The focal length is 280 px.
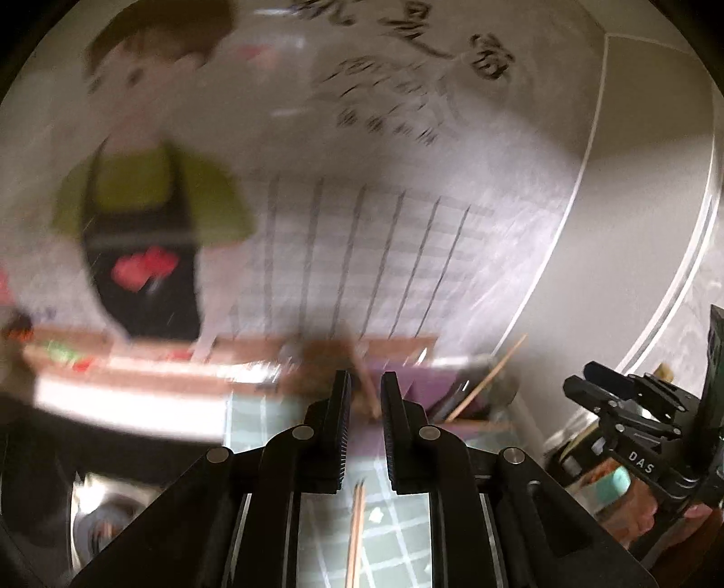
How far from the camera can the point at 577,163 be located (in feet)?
0.869

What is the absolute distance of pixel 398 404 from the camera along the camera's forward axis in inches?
3.87

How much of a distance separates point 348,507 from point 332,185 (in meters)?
0.362

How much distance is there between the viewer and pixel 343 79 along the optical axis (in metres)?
0.176

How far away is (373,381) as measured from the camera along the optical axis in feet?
1.086

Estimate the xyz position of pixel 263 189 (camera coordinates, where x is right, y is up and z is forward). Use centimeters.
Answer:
(-8.9, 10.3, 22.3)

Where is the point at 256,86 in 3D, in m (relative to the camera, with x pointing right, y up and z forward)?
(-0.087, 0.179, 0.163)

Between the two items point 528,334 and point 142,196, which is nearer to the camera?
point 142,196

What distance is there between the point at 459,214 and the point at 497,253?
91 mm

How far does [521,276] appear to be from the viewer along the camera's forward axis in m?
0.371

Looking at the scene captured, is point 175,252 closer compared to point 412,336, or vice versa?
point 175,252

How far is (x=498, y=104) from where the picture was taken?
208 mm

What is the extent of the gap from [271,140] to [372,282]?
0.186 meters

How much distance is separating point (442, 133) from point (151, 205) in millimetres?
288

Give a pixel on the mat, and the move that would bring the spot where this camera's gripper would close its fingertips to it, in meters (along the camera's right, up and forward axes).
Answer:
(402, 533), offset (0.049, -0.248, 0.128)

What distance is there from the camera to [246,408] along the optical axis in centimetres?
35.0

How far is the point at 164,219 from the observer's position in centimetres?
20.9
